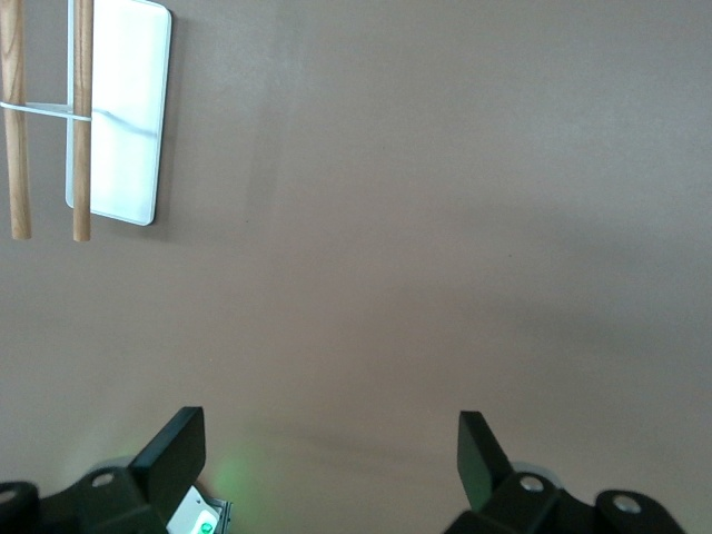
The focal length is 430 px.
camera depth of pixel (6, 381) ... 61.0 cm
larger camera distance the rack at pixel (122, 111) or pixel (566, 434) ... pixel (566, 434)
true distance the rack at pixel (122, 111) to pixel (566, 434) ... 67.5 cm
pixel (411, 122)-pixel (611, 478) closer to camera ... pixel (411, 122)
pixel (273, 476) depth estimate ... 62.7 cm
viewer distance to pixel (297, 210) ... 50.3 cm
